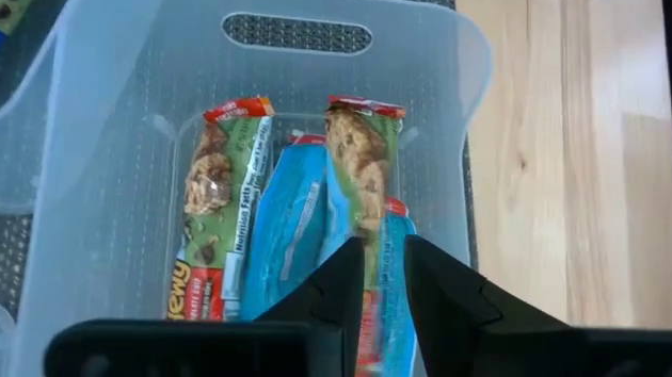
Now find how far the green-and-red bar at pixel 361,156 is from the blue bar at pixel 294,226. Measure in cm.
4 cm

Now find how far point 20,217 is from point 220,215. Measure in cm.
10 cm

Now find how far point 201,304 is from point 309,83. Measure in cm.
13 cm

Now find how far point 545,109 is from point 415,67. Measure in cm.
9 cm

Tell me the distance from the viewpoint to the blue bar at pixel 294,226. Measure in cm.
14 cm

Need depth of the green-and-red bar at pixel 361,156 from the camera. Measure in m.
0.15 m

